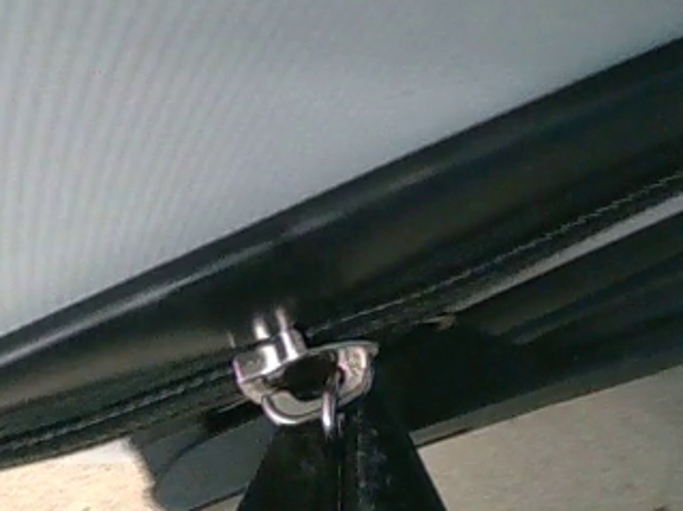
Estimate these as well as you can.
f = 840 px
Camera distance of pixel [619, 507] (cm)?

18 cm.

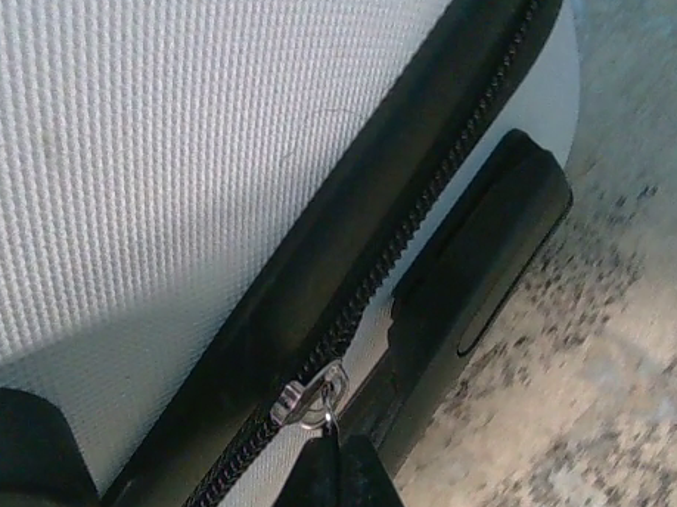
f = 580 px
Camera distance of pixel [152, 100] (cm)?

6 cm.

